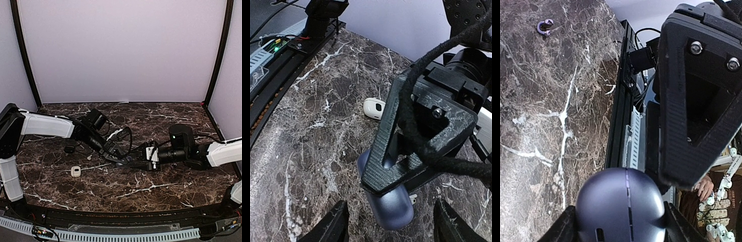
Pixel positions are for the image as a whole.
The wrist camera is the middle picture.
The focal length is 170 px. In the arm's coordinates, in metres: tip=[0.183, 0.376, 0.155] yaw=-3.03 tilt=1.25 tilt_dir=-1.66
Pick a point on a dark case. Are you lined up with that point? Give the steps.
Dark case: pixel (387, 206)
Where the gripper would land if it went straight down: (390, 209)
Gap right in the image ≈ -0.002 m
Gap up in the image ≈ 0.002 m
Image right, in the arm's axes = (cos(yaw), sin(yaw)) = (cos(-3.03), sin(-3.03)) = (-0.994, -0.111)
Image up, in the arm's axes = (-sin(yaw), cos(yaw)) = (0.111, -0.994)
Move = gap right × image right + gap up × image up = -0.002 × (-0.994, -0.111) + 0.002 × (0.111, -0.994) = (0.002, -0.002) m
Goal = tip + move = (0.183, 0.376) + (0.002, -0.002) = (0.185, 0.374) m
Length of the move = √(0.002² + (-0.002)²) = 0.003 m
Lined up (within 0.02 m)? 0.003 < 0.02, so yes
